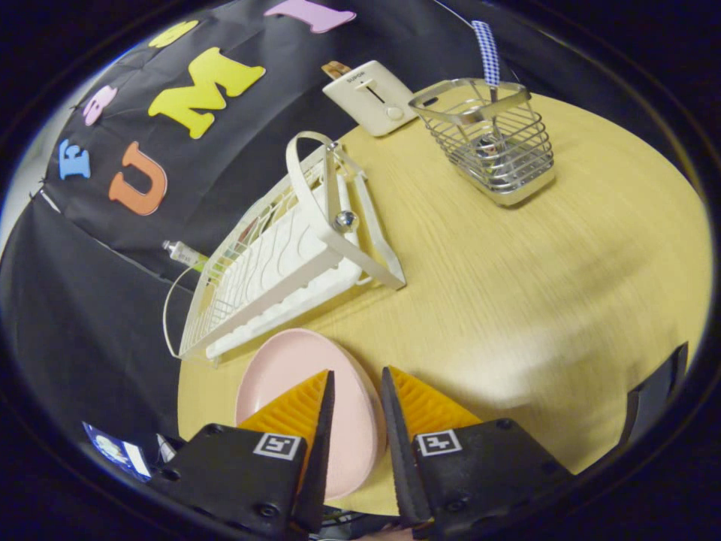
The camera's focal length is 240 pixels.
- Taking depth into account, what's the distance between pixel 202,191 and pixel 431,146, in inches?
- 31.7 in.
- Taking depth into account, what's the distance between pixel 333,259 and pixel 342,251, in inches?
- 0.4 in.
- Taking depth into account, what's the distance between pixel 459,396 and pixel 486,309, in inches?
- 3.0 in.
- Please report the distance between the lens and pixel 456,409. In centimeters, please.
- 8.8 cm.
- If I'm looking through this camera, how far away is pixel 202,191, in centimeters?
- 71.0 cm.
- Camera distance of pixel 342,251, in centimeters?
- 16.1 cm.
